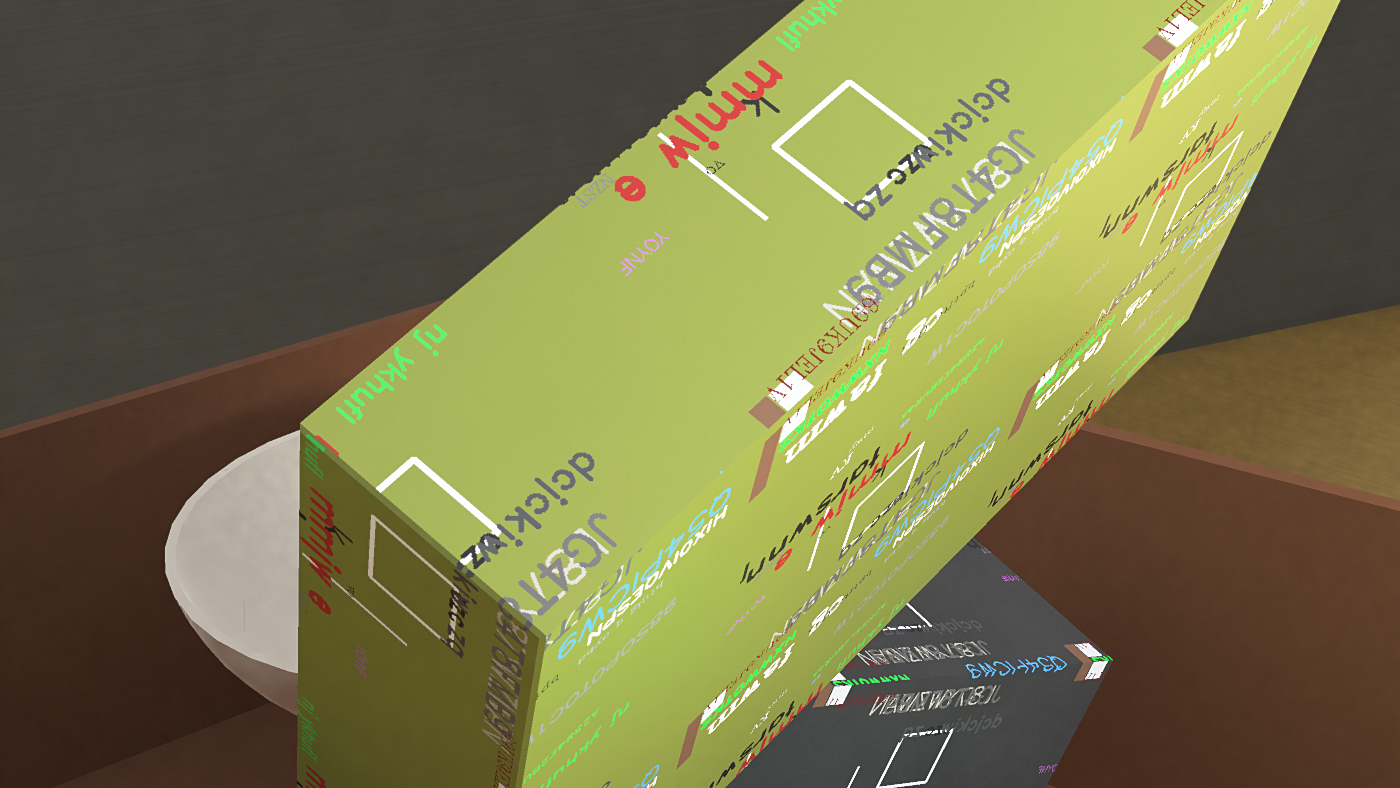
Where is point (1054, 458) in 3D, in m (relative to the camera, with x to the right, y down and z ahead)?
(0.104, 0.019, 0.863)

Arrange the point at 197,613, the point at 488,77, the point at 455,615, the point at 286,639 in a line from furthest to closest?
the point at 488,77 > the point at 286,639 > the point at 197,613 > the point at 455,615

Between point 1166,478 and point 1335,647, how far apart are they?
0.068m

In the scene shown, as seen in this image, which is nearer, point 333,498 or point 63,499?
point 333,498

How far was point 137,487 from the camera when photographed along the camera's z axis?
92.9 cm

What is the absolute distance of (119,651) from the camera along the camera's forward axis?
0.936 meters

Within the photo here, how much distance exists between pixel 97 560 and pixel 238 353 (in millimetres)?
2250

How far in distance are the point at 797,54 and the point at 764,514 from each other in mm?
83

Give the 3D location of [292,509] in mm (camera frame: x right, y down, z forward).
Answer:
(-126, 36, 913)

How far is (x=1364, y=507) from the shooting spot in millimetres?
787

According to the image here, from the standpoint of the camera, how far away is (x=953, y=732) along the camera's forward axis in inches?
30.25

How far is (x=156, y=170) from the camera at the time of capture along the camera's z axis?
3.056m

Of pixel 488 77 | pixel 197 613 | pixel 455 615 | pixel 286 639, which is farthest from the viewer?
pixel 488 77

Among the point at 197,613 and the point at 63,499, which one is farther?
the point at 63,499

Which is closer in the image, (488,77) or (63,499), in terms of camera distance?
(63,499)

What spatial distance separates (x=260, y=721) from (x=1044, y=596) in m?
0.267

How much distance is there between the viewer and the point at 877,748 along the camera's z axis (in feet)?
2.461

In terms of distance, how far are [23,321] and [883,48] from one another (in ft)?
8.536

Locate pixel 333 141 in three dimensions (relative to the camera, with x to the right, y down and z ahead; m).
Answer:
(-0.389, -0.268, 3.137)

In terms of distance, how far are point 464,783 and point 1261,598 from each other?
1.151ft

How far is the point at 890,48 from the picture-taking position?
536mm

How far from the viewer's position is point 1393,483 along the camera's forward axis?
3.239m

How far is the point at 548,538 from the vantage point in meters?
0.475
